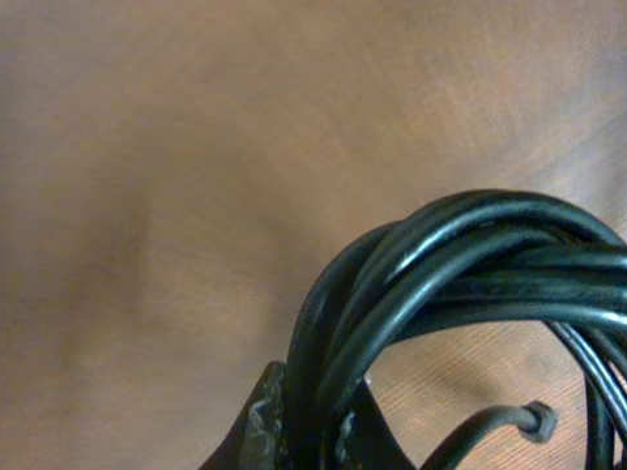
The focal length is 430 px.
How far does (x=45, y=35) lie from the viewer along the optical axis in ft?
0.724

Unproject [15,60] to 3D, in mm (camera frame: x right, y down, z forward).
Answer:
(-157, -92, 224)

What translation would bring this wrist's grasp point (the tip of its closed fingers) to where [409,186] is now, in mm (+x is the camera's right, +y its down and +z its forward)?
(44, -57, 102)

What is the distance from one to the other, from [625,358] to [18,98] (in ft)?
0.914

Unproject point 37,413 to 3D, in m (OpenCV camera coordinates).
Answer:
(-0.149, 0.096, 0.229)

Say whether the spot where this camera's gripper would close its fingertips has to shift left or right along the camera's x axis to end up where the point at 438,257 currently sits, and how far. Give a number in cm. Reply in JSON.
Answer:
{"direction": "right", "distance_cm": 2.4}

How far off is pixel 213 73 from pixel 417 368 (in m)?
0.174

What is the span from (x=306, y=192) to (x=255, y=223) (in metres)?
0.029

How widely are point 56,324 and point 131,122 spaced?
0.114m

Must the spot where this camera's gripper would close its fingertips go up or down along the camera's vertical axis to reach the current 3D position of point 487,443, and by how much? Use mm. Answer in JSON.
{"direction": "down", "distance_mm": 64}

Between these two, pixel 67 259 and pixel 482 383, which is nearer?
pixel 482 383

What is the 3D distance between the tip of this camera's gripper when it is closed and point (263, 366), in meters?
0.122

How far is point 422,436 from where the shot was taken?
20.0 cm

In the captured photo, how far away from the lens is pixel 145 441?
220 millimetres

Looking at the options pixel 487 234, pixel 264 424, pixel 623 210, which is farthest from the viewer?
pixel 623 210

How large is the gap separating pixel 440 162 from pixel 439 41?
5.6cm

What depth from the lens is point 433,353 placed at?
0.198 metres

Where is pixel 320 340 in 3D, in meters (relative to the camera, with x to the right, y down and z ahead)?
(0.002, 0.022, 0.089)

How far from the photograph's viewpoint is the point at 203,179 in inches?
8.33

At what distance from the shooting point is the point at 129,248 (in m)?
0.218

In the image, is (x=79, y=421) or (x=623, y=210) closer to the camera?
(x=623, y=210)

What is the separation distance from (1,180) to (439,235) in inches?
9.44

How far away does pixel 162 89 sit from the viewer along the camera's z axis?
8.39 inches

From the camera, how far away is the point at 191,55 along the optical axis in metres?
0.210

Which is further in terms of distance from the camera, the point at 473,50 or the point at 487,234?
the point at 473,50

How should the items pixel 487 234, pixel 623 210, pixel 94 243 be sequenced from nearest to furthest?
pixel 487 234
pixel 623 210
pixel 94 243

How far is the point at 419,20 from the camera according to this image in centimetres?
19.5
